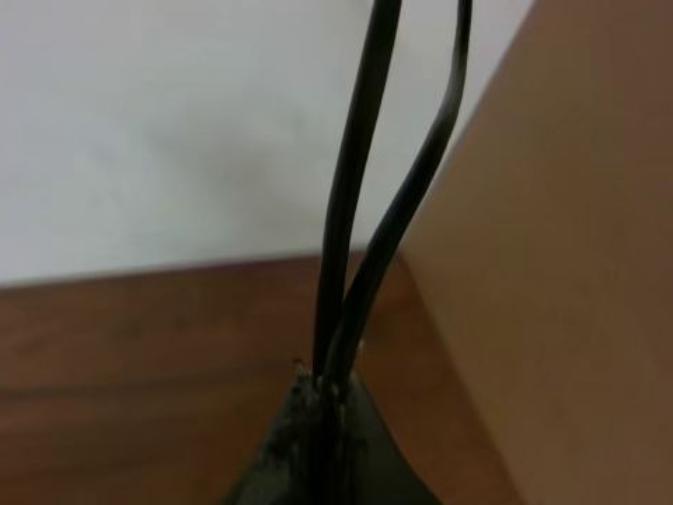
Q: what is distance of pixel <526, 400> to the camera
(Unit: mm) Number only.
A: 355
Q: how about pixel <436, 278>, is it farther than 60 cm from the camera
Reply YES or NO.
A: NO
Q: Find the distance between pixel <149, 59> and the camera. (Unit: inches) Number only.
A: 9.9
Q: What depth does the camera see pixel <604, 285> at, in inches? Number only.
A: 11.3
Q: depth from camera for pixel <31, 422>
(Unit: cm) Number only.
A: 29.7
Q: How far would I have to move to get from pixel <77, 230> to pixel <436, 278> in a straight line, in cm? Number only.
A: 31.3
